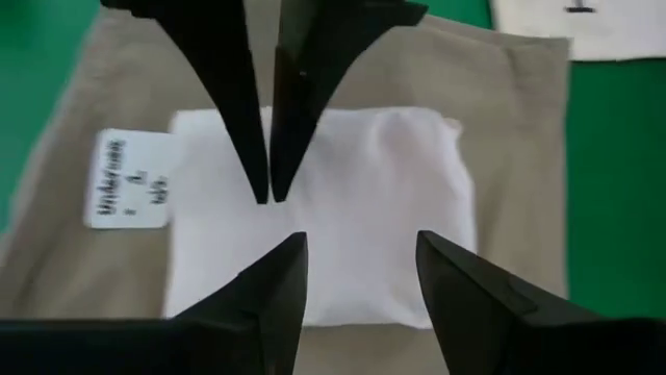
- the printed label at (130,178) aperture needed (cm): 3.7
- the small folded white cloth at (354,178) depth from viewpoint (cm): 15.7
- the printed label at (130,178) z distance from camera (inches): 6.4
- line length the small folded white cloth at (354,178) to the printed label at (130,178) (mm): 108
